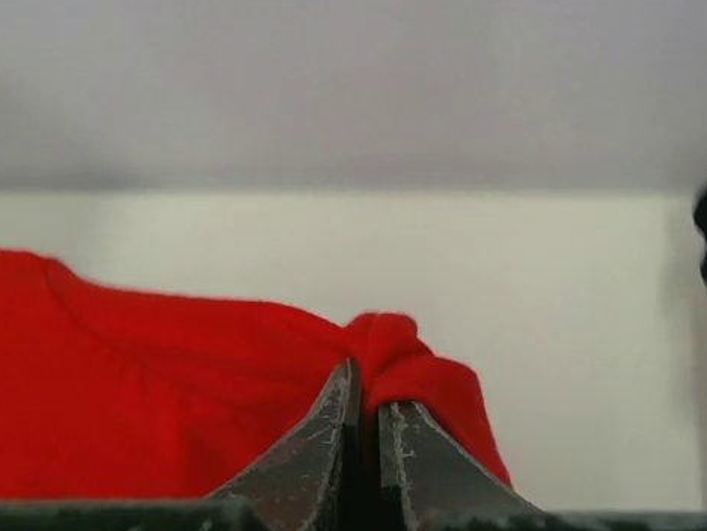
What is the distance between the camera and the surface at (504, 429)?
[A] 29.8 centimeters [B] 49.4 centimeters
B
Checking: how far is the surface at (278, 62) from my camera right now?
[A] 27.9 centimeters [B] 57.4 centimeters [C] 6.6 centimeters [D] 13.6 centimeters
B
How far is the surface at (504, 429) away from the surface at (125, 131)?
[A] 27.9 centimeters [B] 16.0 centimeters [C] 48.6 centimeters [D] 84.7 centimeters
C
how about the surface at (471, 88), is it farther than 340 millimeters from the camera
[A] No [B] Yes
B
